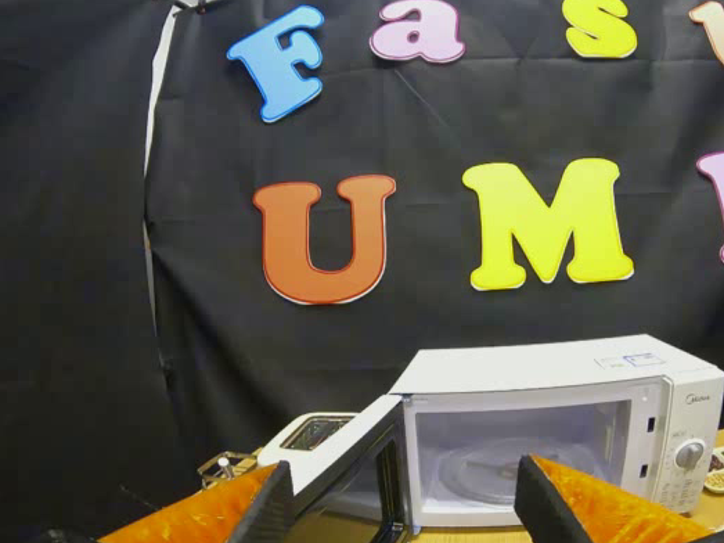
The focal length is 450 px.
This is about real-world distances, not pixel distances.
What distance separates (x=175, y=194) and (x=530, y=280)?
82.0cm

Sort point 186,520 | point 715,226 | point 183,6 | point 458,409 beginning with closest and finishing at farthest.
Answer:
point 186,520
point 458,409
point 715,226
point 183,6

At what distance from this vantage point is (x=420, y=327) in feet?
2.854

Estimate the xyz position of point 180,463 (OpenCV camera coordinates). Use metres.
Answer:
(-0.446, 0.511, 0.905)

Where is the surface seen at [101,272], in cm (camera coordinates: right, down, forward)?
(-54.8, -0.1, 81.6)

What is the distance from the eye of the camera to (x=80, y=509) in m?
0.644

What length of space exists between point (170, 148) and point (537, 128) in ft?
2.775

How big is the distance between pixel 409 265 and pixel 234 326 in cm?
40.4

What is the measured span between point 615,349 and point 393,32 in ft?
2.987

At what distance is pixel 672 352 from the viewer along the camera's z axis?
1.545 feet

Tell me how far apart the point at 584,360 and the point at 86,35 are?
4.011ft

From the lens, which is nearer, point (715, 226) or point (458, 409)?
point (458, 409)

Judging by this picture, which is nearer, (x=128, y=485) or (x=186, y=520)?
(x=186, y=520)

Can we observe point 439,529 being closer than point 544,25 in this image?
Yes

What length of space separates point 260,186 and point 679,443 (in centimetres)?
92.9

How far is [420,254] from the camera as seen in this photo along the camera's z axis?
87.9 cm

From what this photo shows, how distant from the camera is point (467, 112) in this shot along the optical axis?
2.863ft

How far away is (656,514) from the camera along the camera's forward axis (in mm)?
82

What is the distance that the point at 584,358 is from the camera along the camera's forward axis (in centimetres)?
52.1

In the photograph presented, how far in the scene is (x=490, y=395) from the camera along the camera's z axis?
430mm

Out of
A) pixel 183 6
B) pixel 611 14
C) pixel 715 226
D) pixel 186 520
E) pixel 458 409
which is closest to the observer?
pixel 186 520

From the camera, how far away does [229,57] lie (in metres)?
0.990

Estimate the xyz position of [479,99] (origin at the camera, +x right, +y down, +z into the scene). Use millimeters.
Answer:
(245, -425, 865)
